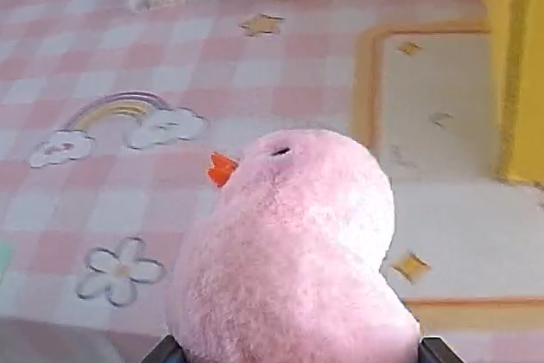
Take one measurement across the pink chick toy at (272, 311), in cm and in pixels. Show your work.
Real size ≈ 4.8 cm
Opposite edges: (168, 320), (401, 302)
Size in pixels = √((401 - 168)² + (320 - 302)²) = 234 px
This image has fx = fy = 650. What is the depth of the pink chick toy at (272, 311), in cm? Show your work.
Depth = focal length × real size / size in pixels = 650 × 4.8 / 234 = 13.3 cm
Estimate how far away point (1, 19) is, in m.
0.481
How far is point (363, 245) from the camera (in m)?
0.134
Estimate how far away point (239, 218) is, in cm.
13.1
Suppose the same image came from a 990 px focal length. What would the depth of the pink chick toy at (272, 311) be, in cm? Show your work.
Depth = focal length × real size / size in pixels = 990 × 4.8 / 234 = 20.3 cm
